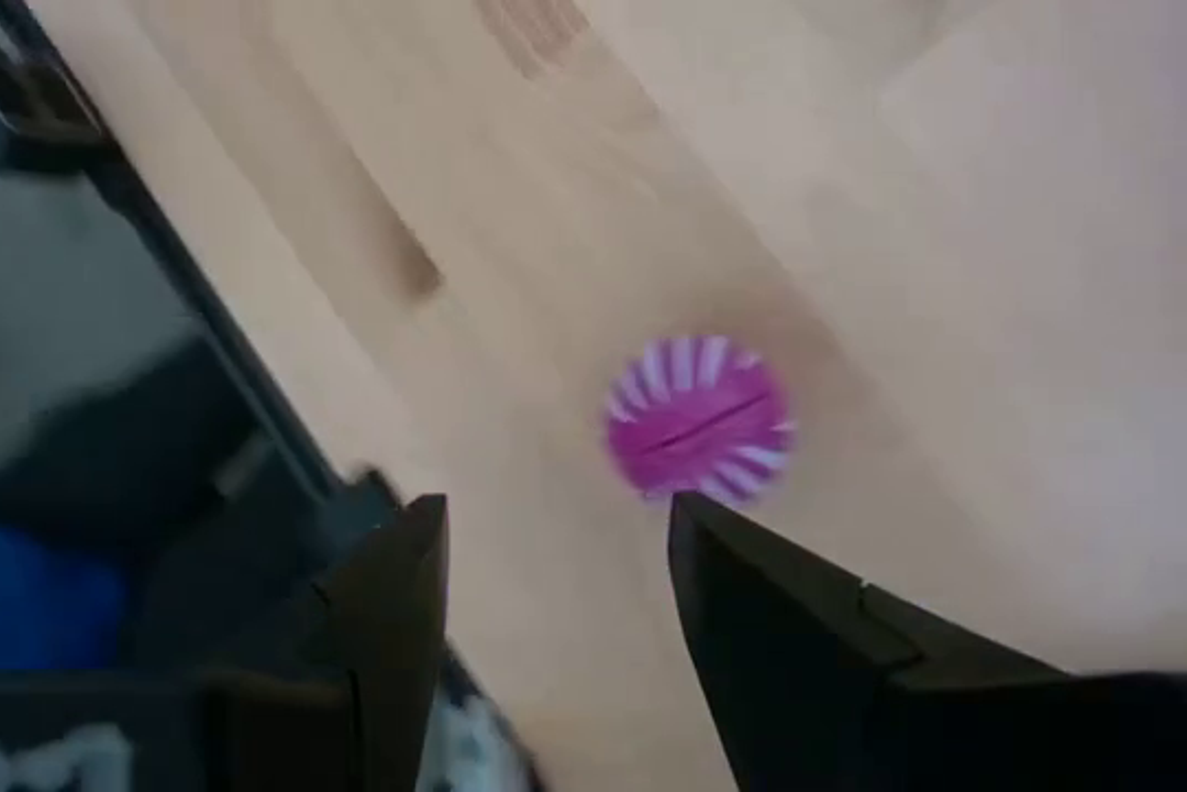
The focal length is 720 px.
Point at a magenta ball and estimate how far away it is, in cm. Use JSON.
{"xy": [700, 423], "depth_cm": 20.1}
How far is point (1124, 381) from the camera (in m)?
0.192
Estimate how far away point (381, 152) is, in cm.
27.1
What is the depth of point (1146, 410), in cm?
19.1
